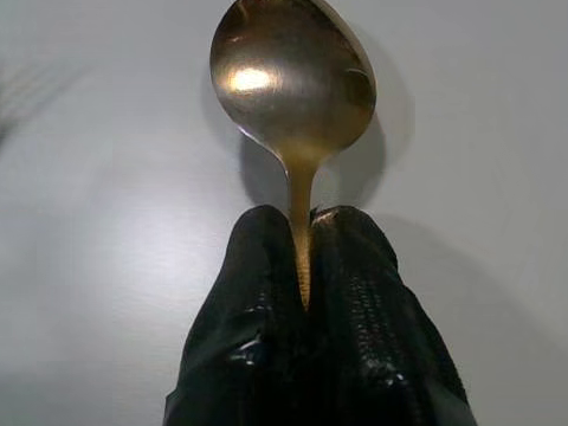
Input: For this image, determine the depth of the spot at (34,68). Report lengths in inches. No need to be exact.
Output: Depth: 5 in.
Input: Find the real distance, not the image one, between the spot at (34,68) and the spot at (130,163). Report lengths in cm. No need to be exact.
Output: roughly 4 cm
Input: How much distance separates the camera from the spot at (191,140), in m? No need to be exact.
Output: Looks like 0.12 m.
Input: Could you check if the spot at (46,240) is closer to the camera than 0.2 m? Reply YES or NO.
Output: YES
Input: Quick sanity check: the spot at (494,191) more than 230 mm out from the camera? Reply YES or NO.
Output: NO
